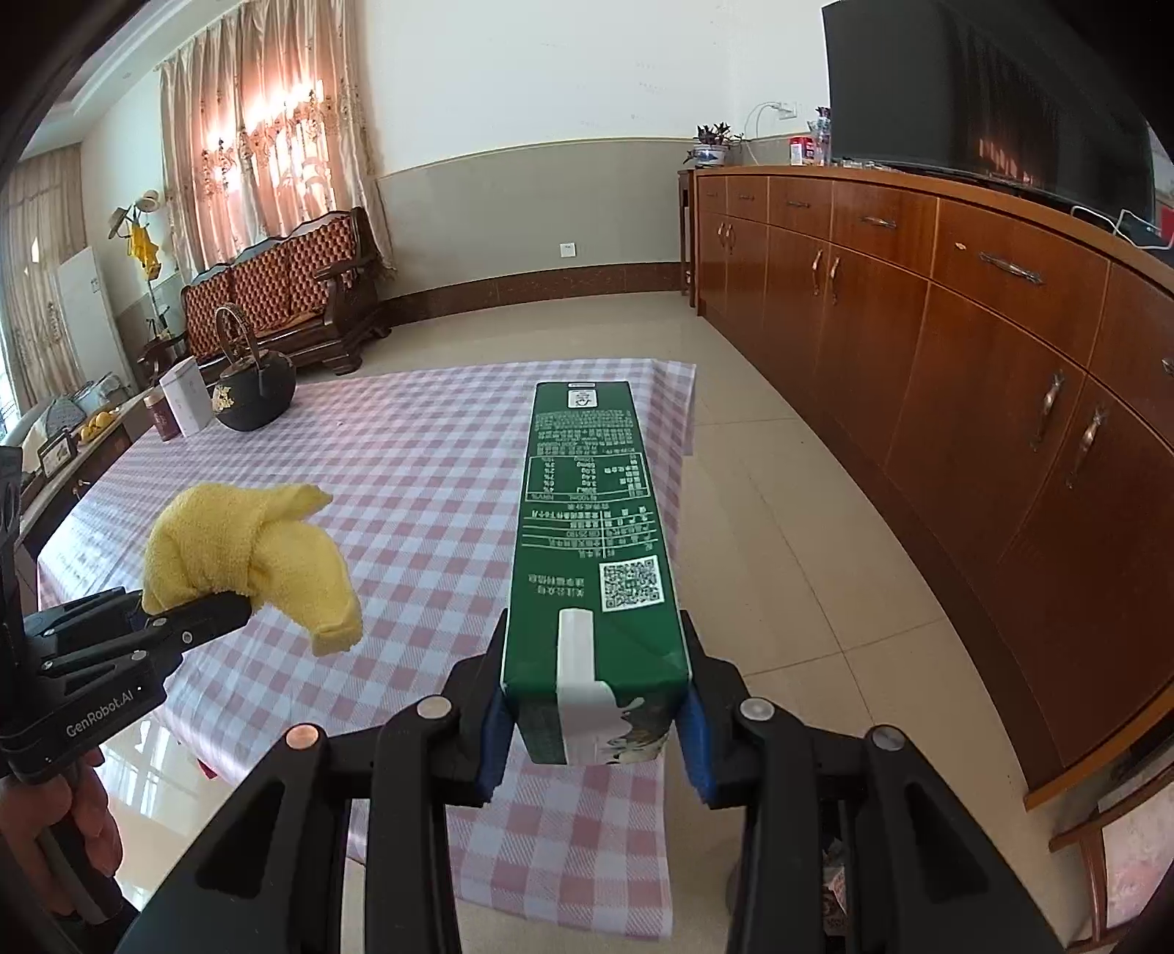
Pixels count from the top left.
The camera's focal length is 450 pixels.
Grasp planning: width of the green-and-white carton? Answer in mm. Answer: 36 millimetres
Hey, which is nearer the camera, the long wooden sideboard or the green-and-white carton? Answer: the green-and-white carton
